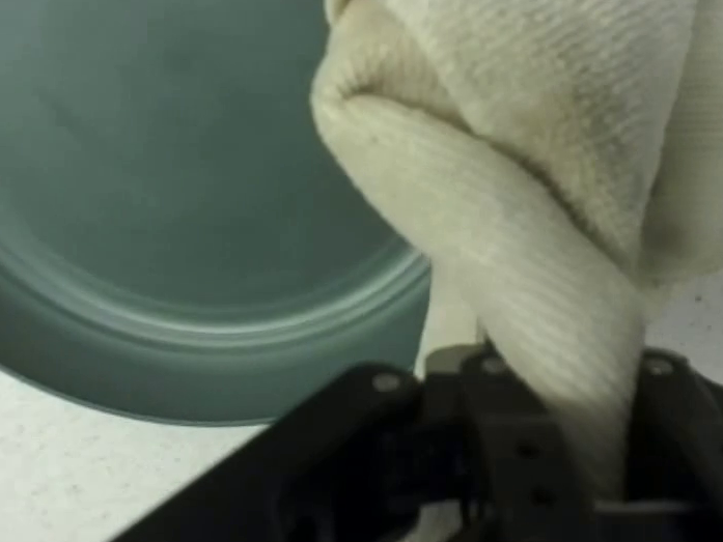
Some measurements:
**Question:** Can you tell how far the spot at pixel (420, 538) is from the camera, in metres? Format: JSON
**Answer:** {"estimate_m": 0.128}

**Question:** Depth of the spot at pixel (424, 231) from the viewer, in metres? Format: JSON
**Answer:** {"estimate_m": 0.140}

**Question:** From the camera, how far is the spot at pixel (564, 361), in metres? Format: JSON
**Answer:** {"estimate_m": 0.127}

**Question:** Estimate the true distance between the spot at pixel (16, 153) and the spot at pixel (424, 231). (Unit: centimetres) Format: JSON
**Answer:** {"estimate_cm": 19.6}

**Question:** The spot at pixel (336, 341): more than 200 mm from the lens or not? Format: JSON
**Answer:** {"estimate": true}

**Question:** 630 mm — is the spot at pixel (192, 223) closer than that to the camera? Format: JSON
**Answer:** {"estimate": true}

